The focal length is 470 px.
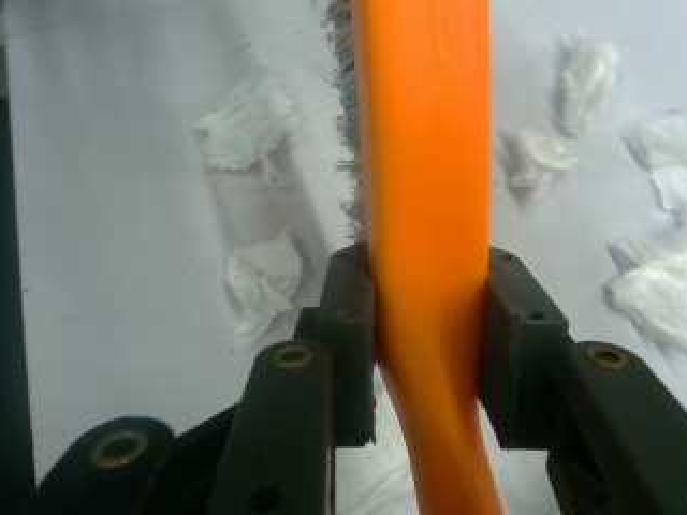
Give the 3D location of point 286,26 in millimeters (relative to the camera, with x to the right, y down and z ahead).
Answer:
(-32, -131, 267)

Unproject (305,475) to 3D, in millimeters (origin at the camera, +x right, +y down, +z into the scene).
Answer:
(-4, 23, 50)

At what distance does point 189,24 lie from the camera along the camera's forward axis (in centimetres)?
26.7

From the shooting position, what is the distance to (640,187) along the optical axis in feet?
0.746

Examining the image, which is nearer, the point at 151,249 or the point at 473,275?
the point at 473,275

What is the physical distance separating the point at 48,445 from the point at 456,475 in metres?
0.163

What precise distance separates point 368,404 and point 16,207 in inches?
8.86

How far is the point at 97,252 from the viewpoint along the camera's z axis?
21.3 cm

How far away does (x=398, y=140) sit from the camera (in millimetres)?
80

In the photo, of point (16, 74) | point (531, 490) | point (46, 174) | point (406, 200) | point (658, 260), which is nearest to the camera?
point (406, 200)

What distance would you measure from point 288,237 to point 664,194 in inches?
7.43

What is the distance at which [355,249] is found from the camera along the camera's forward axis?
4.37 inches

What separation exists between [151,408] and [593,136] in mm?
248

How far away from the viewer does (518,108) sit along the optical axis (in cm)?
24.7

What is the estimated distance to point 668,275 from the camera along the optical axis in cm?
19.7

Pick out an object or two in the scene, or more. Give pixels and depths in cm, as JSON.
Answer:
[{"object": "handle", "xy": [428, 284], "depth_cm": 8.6}, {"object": "hand brush", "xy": [430, 129], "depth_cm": 8.0}]

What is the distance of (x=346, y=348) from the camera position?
76 millimetres

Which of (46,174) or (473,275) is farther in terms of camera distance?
(46,174)
